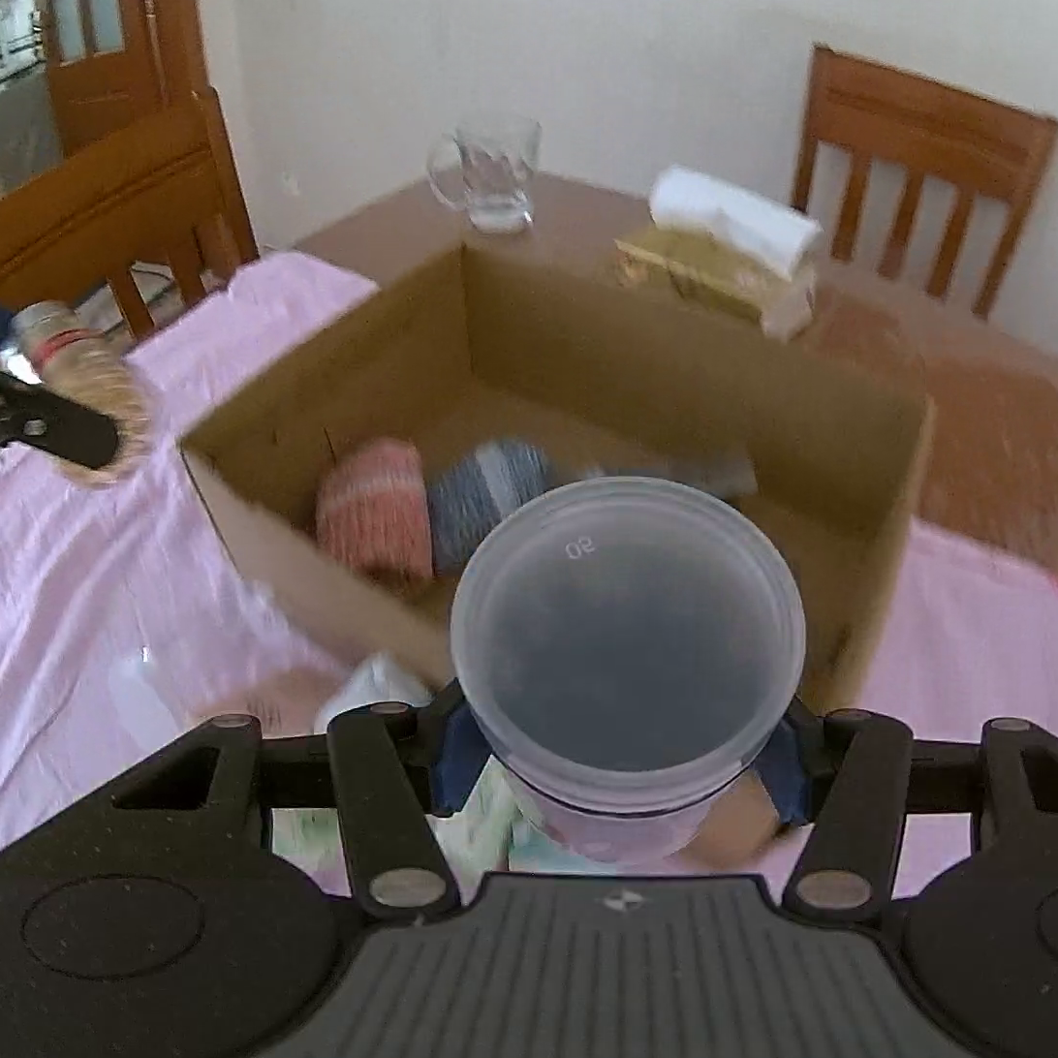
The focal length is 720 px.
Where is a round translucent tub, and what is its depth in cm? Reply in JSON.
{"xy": [627, 624], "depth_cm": 11.5}
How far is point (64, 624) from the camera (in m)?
0.316
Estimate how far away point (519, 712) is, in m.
0.107
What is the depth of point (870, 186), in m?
0.990
